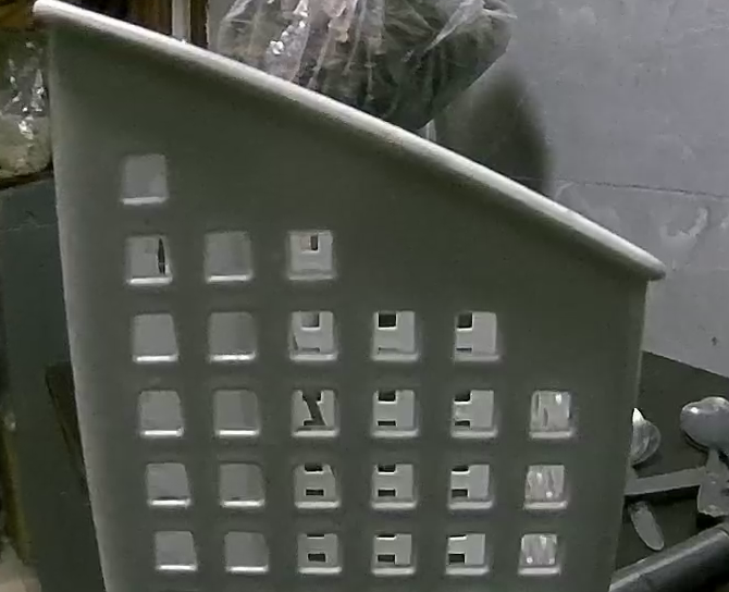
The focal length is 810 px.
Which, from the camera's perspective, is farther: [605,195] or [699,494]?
[605,195]

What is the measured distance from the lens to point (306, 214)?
87mm

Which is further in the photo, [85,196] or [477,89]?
[477,89]

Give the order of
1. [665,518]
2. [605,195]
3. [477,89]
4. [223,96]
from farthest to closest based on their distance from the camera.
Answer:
1. [477,89]
2. [605,195]
3. [665,518]
4. [223,96]

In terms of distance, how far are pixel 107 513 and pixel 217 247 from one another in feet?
0.12

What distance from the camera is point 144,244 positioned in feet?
0.29

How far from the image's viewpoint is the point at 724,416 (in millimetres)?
445

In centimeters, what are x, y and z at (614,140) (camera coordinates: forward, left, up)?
(70.4, -22.4, 14.6)

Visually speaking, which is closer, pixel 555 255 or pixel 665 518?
pixel 555 255

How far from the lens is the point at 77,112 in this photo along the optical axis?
8.6cm

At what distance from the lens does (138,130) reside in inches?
3.39

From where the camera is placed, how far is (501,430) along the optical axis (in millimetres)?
91

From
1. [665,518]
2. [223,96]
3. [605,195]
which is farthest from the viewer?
[605,195]

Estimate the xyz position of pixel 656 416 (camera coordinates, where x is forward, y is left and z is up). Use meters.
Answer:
(0.507, -0.193, -0.075)

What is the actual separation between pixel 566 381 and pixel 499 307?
0.01 metres

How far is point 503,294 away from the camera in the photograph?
3.51 inches

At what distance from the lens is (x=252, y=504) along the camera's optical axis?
0.09m

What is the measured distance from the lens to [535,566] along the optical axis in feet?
0.31

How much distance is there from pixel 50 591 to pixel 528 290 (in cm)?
140.0

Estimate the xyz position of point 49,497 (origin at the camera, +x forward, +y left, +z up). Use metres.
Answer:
(1.247, 0.527, -0.322)

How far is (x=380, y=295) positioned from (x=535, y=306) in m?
0.02

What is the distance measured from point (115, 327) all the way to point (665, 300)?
640 mm
